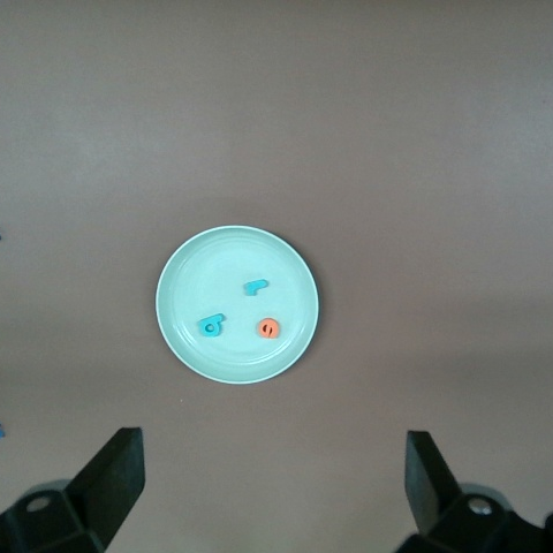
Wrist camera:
the green plate width: 20.1 cm.
